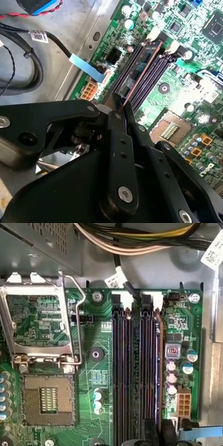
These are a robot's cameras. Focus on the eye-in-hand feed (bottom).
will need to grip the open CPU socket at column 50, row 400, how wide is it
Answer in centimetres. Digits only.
4.1
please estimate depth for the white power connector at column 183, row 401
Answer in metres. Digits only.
0.188
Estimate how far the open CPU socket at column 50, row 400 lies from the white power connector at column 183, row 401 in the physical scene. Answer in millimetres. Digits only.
104
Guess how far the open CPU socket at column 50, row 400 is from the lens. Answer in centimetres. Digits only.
19.6
